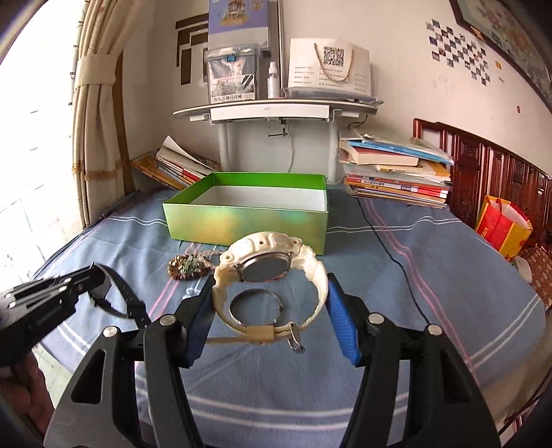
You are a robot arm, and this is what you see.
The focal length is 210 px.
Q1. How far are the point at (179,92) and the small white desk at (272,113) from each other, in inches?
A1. 19

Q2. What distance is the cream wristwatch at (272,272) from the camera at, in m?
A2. 0.13

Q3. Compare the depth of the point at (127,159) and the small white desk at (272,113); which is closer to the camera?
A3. small white desk at (272,113)

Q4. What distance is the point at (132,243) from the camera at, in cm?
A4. 35

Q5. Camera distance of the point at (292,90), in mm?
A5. 408

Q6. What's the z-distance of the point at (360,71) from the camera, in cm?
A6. 45

